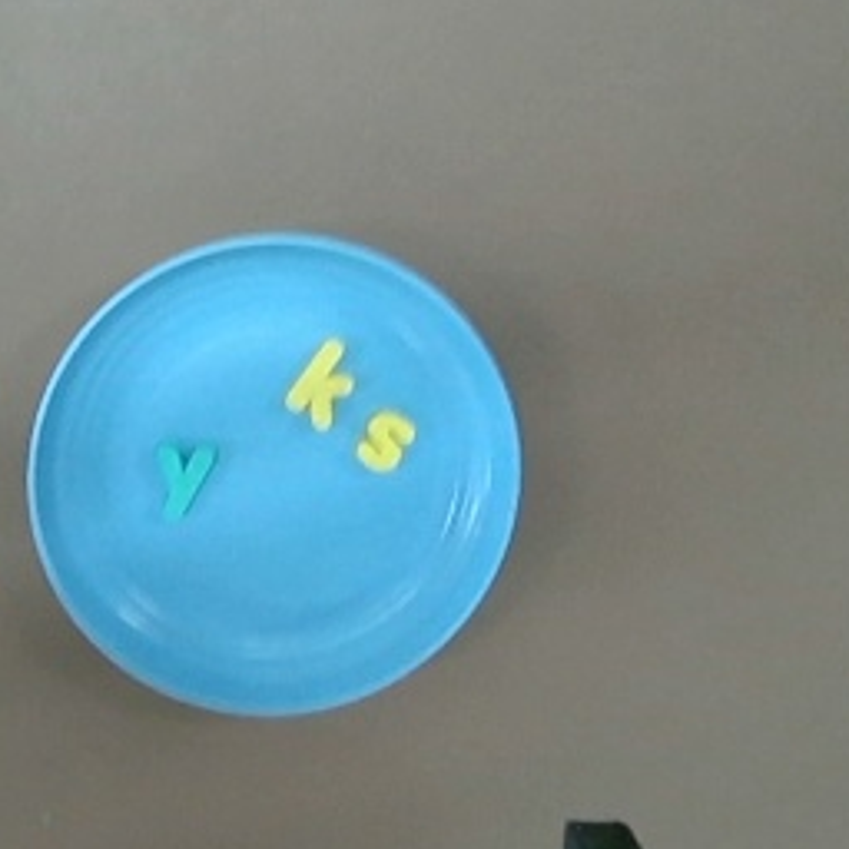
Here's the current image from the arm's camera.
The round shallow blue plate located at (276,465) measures 196 mm across.
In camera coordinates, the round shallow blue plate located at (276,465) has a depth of 531 mm.
